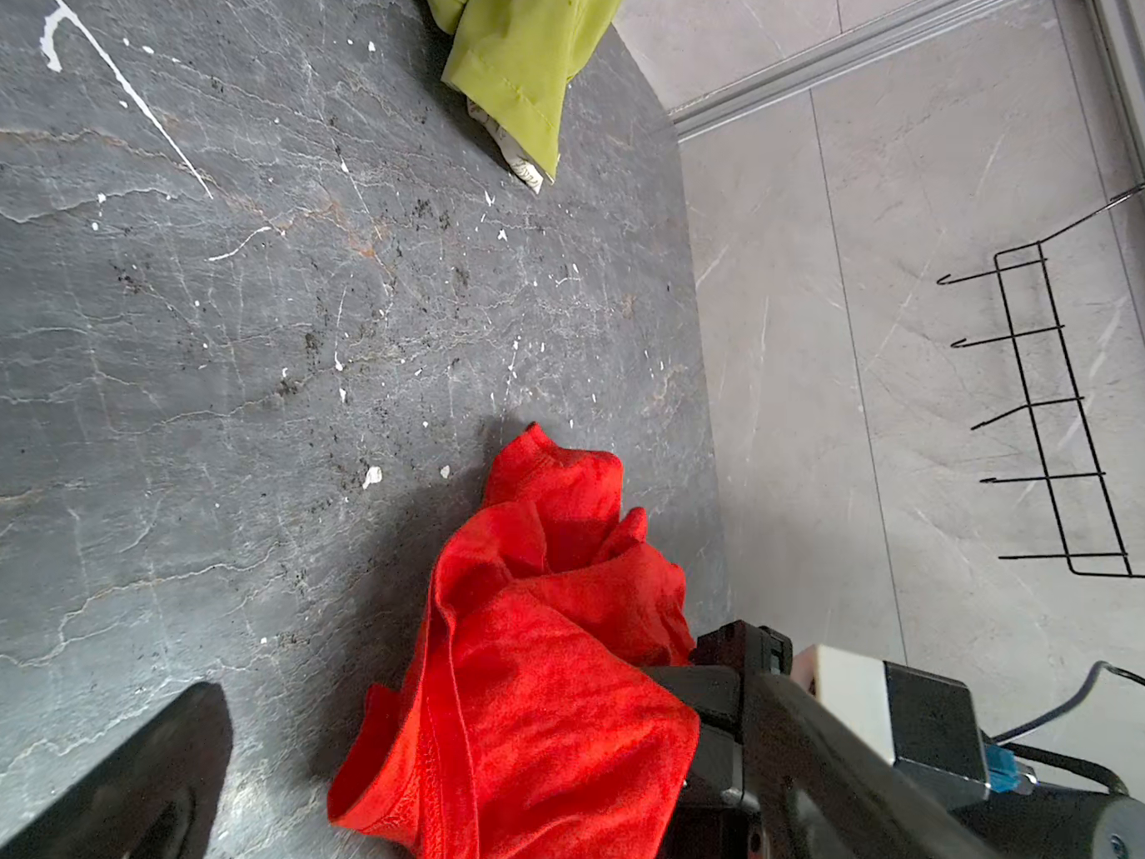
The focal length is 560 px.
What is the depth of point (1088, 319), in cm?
60.8
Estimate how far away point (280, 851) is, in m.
0.201
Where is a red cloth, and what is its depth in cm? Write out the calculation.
Pixel: (518, 766)
Edges: (420, 631), (687, 770)
Size in the image = √((687 - 420)² + (770 - 631)²) = 301 px
True size ≈ 11.3 cm
Distance = focal length × true size / size in the image = 560 × 11.3 / 301 = 21.0 cm
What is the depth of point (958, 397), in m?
0.665
